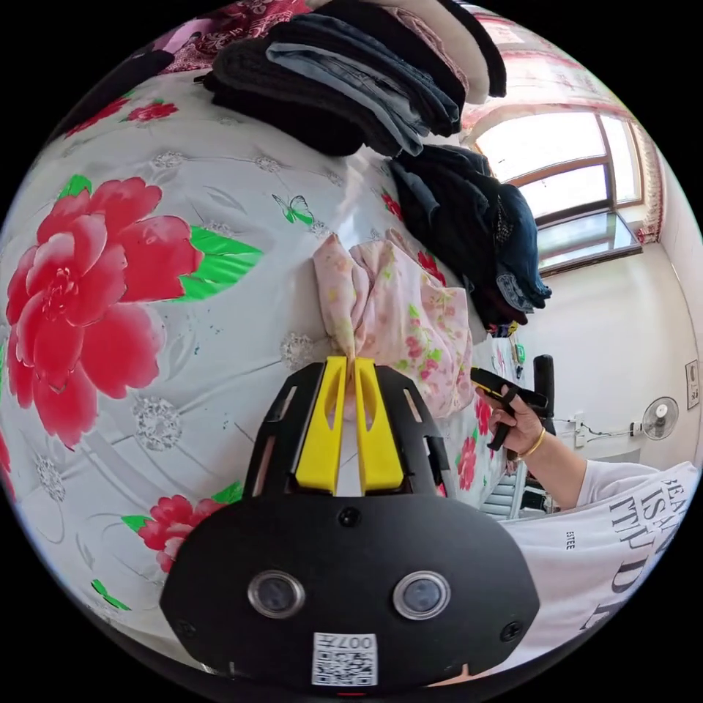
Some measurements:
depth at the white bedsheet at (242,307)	14.7 cm
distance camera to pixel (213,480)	10.9 cm
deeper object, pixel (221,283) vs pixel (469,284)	pixel (469,284)
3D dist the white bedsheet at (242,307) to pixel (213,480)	13.2 cm
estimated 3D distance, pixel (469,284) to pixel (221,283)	72.3 cm
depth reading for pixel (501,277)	51.7 cm
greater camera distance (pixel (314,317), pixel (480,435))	pixel (480,435)
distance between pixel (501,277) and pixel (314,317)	62.7 cm
